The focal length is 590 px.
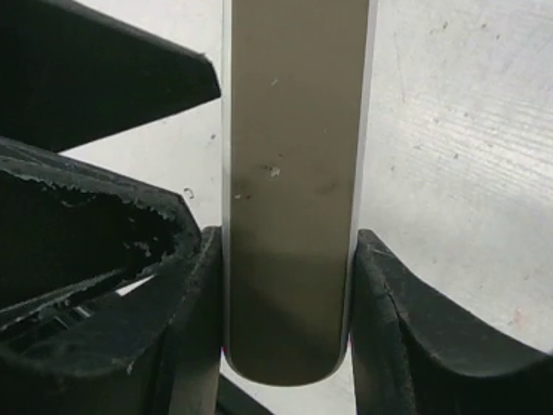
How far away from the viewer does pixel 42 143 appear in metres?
0.181

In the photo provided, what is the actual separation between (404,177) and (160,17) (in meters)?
0.257

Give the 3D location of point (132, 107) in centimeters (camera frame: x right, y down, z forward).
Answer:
(-4.3, -3.0, 17.5)

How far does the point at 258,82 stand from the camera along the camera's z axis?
0.109 m

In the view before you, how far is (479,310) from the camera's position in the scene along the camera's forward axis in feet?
1.048

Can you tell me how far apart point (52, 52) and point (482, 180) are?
0.243 metres

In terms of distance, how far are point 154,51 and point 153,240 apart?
8.1 centimetres

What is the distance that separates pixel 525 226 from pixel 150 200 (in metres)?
0.261

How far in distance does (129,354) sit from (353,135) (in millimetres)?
62

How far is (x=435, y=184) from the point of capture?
34.0 cm

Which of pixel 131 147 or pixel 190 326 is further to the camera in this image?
pixel 131 147

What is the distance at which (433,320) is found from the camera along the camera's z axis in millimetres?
87

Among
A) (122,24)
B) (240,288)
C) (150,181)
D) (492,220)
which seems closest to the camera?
(240,288)

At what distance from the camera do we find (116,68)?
16.9cm

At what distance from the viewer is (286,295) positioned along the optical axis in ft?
0.417

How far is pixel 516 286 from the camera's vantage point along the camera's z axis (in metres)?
0.310

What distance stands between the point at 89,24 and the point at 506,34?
25.4cm

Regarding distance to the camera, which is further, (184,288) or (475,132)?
(475,132)

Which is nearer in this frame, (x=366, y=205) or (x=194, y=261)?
(x=194, y=261)

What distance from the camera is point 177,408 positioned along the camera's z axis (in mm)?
85

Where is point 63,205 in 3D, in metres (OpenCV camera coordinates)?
(-0.036, 0.000, 0.099)

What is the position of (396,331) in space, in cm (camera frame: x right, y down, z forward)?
(1.7, 1.8, 8.4)

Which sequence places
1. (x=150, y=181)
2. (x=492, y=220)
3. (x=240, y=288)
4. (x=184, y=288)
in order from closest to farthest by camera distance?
(x=184, y=288) < (x=240, y=288) < (x=492, y=220) < (x=150, y=181)
